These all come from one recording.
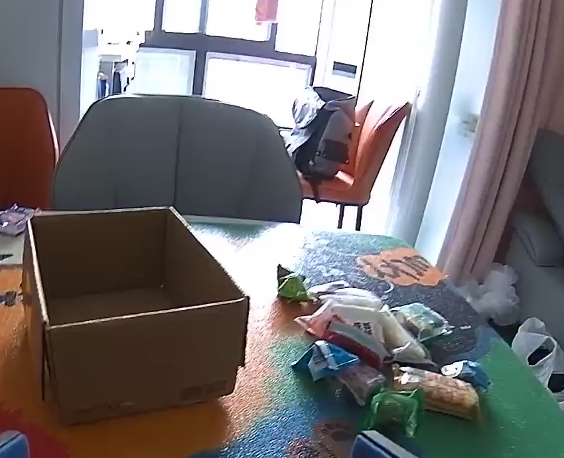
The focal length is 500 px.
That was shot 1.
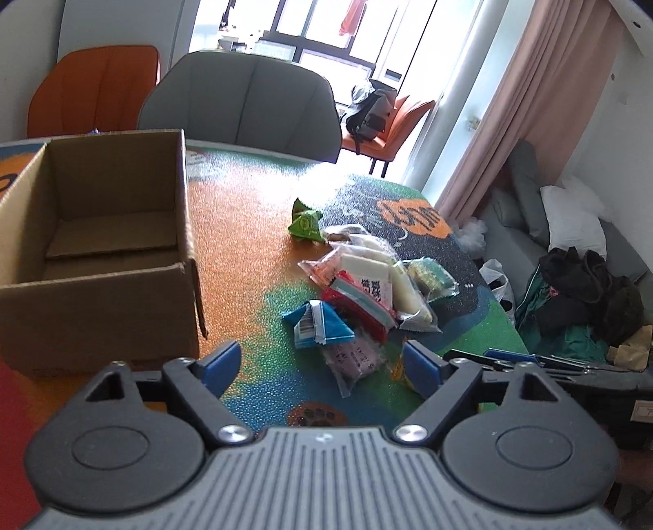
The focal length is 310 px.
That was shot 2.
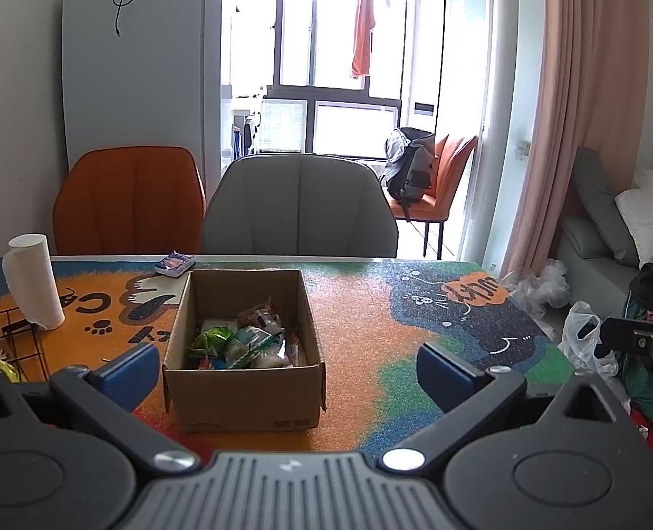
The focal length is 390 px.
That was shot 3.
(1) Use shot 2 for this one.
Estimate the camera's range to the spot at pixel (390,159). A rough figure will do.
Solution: Roughly 1.9 metres.
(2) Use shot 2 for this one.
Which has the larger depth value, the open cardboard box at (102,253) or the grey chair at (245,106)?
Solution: It would be the grey chair.
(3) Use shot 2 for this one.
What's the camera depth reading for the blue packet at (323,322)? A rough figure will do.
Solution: Roughly 0.2 metres from the viewpoint.
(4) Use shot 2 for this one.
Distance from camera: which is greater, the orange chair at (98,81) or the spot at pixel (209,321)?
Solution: The orange chair at (98,81) sits farther back.
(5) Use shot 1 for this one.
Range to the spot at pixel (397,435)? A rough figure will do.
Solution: Around 0.4 metres.
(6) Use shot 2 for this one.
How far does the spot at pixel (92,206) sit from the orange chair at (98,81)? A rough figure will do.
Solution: I'd say 0.7 metres.
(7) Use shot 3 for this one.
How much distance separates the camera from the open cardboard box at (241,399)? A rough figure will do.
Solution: Estimated at 0.4 metres.
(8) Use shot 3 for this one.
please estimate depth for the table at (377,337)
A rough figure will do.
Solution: I'd say 0.6 metres.
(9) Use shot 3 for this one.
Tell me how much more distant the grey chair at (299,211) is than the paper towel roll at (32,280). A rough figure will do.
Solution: Just about 0.5 metres.
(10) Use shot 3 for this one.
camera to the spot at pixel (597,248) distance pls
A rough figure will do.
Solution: Looks like 1.8 metres.
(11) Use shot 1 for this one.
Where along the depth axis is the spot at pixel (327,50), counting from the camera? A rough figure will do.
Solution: Roughly 3.4 metres from the viewpoint.
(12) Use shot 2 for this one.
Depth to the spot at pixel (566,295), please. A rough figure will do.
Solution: It's about 1.2 metres away.
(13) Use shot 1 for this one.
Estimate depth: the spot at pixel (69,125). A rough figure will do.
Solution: It's 1.1 metres away.
